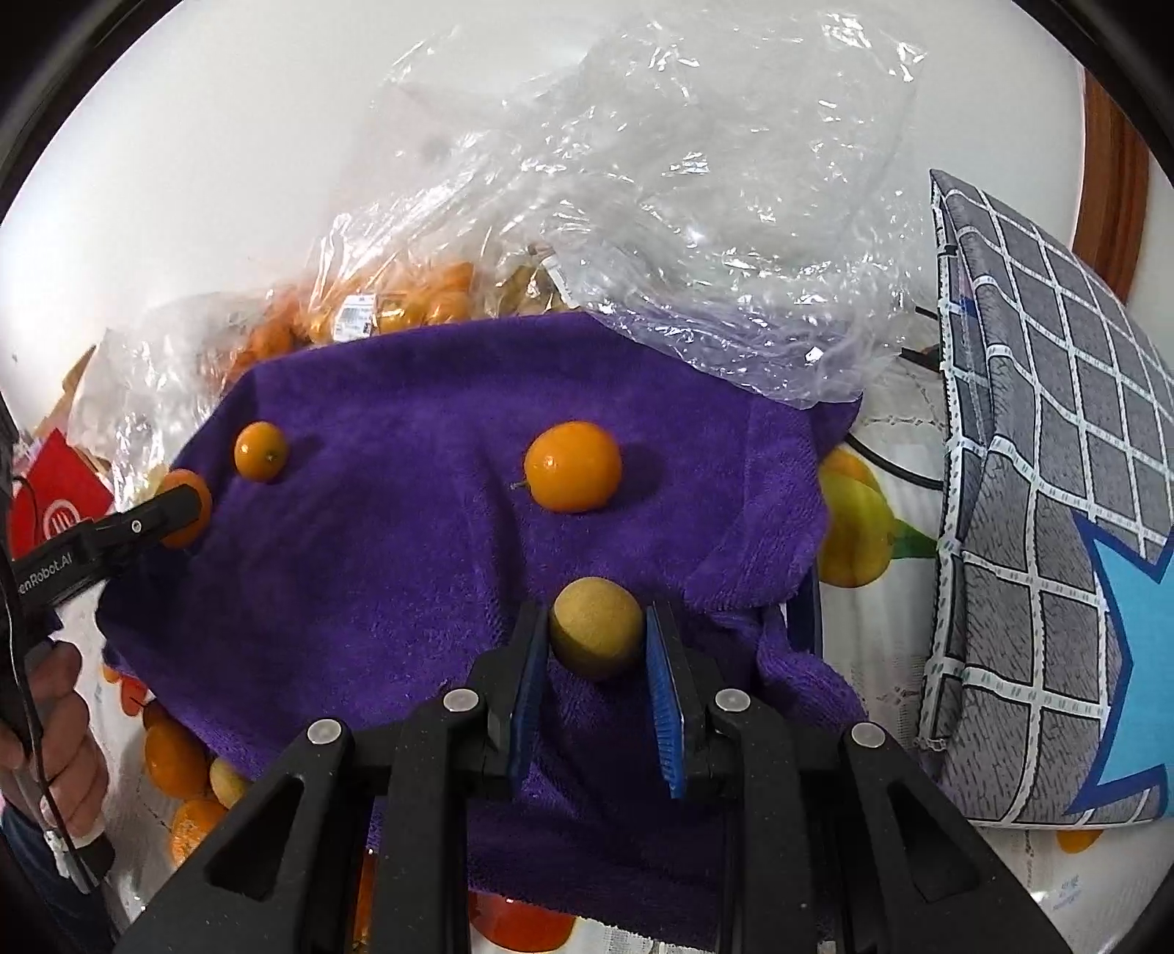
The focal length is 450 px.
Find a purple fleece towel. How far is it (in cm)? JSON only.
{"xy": [348, 588], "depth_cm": 15.7}
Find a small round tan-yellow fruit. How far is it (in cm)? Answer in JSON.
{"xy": [596, 621], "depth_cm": 11.0}
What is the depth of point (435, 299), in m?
0.260
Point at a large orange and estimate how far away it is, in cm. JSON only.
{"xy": [572, 465], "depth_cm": 14.7}
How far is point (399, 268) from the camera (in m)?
0.275
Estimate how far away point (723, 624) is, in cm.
11.9
